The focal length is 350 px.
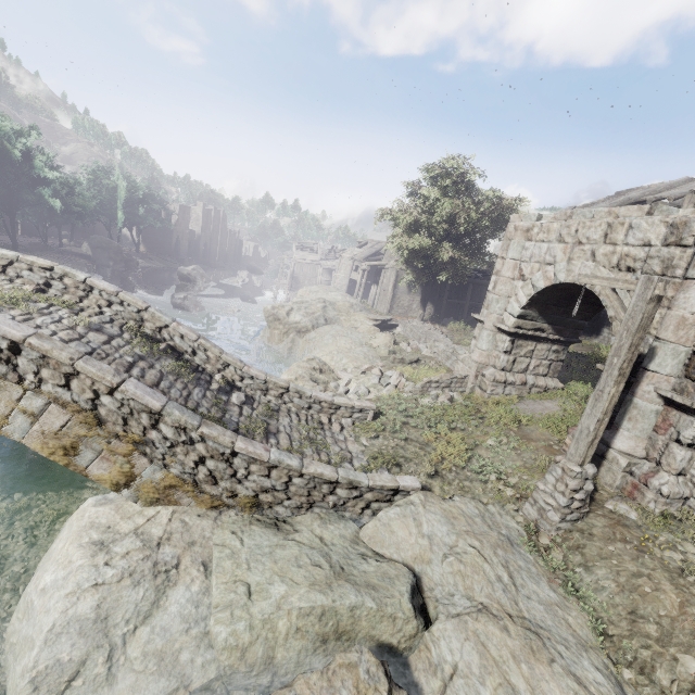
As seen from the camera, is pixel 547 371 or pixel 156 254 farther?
pixel 156 254

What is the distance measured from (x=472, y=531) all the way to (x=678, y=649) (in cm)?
291

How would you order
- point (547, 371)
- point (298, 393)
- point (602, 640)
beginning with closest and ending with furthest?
point (602, 640)
point (298, 393)
point (547, 371)

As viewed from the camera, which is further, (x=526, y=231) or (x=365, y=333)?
(x=365, y=333)

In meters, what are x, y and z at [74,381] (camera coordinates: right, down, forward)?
(-4.44, 0.56, 5.64)

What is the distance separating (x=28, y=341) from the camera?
529 centimetres

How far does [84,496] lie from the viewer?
26.0ft

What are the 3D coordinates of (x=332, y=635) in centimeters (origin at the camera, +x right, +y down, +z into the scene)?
(-20, 400, 482)

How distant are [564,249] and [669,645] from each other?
8869 mm

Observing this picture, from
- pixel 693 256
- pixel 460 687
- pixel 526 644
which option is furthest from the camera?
pixel 693 256

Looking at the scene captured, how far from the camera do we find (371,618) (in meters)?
4.93

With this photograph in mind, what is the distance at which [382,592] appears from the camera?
518 cm

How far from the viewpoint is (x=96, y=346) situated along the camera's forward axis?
7.33m

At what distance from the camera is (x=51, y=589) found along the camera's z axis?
506 centimetres

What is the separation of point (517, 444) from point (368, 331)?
13.7 metres

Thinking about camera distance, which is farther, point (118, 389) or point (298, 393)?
point (298, 393)

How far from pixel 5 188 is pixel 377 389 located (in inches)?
1474

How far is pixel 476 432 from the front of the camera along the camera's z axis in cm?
1008

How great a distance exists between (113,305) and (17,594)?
6.02m

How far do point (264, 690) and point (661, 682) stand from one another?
5291 mm

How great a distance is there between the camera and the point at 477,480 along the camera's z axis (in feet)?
27.3

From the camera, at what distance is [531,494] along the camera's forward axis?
723 centimetres

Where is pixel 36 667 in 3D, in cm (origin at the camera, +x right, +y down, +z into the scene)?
(-398, 409, 445)
